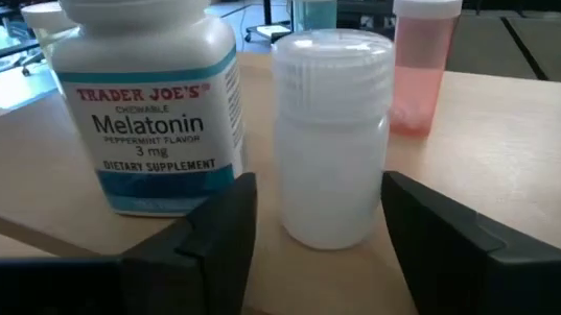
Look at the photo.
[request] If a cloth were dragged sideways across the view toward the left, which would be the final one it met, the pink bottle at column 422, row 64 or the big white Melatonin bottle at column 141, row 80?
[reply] the big white Melatonin bottle
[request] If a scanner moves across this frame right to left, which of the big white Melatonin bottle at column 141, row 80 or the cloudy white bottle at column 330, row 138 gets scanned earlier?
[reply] the cloudy white bottle
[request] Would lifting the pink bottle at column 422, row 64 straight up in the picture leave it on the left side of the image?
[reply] no
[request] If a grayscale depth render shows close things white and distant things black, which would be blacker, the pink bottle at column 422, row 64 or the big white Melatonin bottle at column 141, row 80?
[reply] the pink bottle
